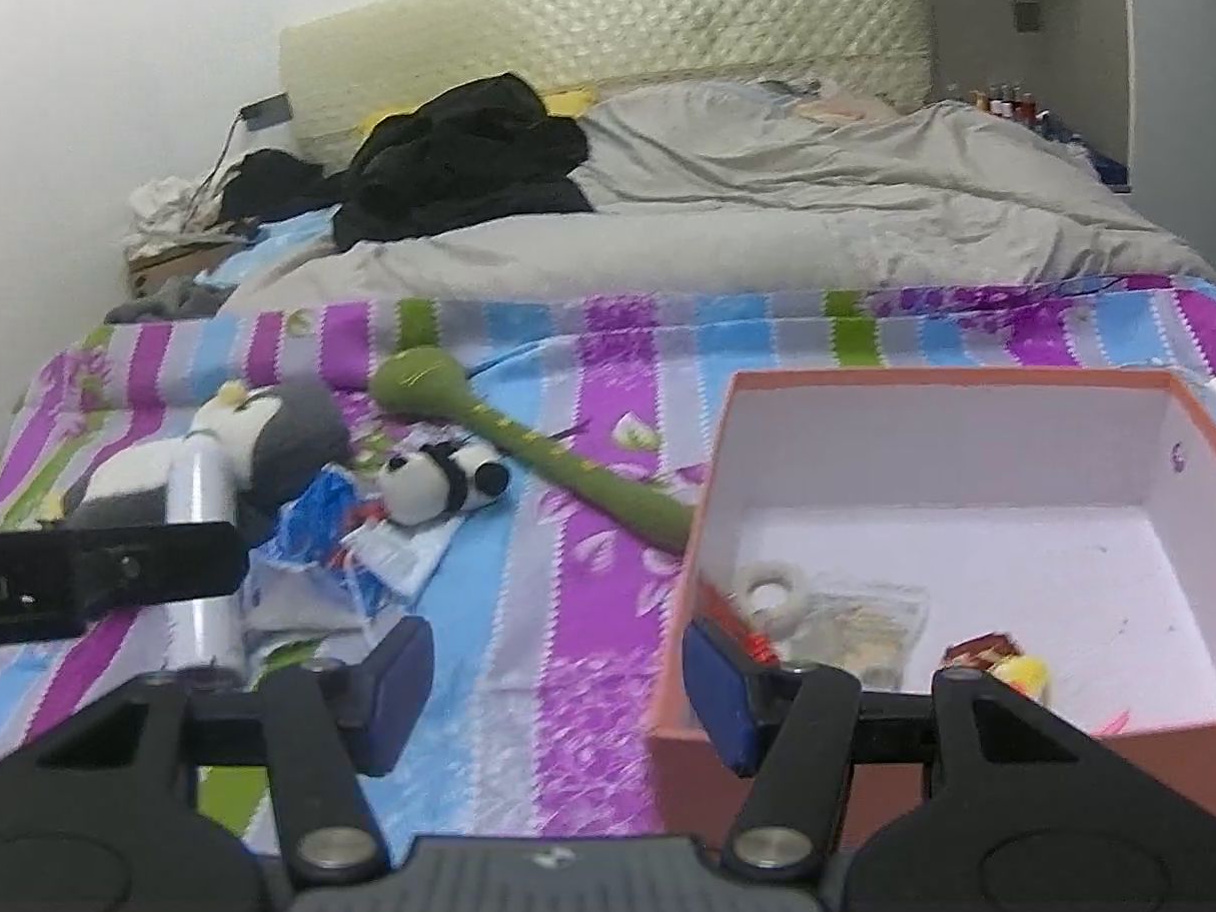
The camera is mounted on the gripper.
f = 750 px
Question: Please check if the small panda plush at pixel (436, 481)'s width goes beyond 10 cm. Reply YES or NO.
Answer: NO

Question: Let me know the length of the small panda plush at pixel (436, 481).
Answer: 10.3 cm

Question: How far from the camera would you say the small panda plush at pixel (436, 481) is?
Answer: 59.2 cm

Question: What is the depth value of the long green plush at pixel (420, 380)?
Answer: 74.8 cm

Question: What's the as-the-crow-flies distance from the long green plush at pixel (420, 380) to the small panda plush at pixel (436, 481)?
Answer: 18.9 cm

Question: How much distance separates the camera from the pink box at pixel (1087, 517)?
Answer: 44.9 cm

